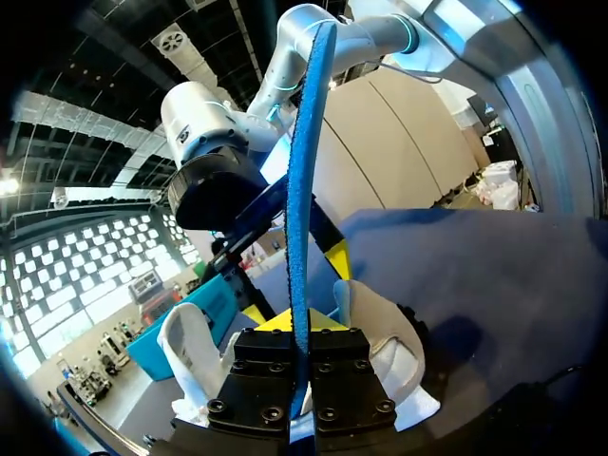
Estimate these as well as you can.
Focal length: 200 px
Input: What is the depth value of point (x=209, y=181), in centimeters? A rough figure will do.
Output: Roughly 13 centimeters from the viewpoint.
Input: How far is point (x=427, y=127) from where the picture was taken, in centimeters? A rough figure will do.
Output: Approximately 190 centimeters.
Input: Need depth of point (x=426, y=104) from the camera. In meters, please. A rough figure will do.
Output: 1.83 meters or so.
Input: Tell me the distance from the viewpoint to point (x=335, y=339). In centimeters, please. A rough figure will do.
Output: About 8 centimeters.
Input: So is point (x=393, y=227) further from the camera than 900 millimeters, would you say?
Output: No.
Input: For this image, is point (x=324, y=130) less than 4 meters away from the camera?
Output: Yes.
